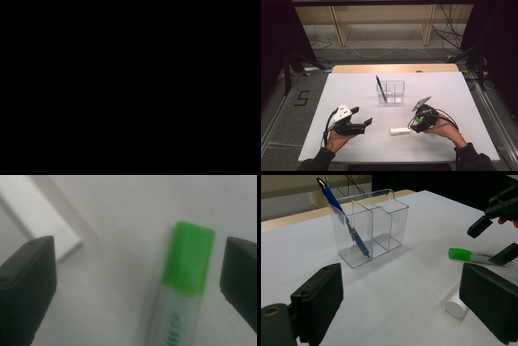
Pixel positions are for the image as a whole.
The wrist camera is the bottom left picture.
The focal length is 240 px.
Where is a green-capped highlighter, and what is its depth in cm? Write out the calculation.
Pixel: (183, 267)
Endpoints: (157, 292), (199, 301)
Size in the image = √((199 - 157)² + (301 - 292)²) = 43 px
Actual size ≈ 2.3 cm
Depth = focal length × actual size / size in the image = 240 × 2.3 / 43 = 12.8 cm
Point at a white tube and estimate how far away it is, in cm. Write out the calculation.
Pixel: (16, 190)
Endpoints: (4, 204), (33, 179)
Size in the image = √((33 - 4)² + (204 - 179)²) = 38 px
Actual size ≈ 2.1 cm
Depth = focal length × actual size / size in the image = 240 × 2.1 / 38 = 13.3 cm
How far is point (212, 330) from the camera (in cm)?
14.4
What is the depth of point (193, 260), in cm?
13.4
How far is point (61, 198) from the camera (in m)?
0.15
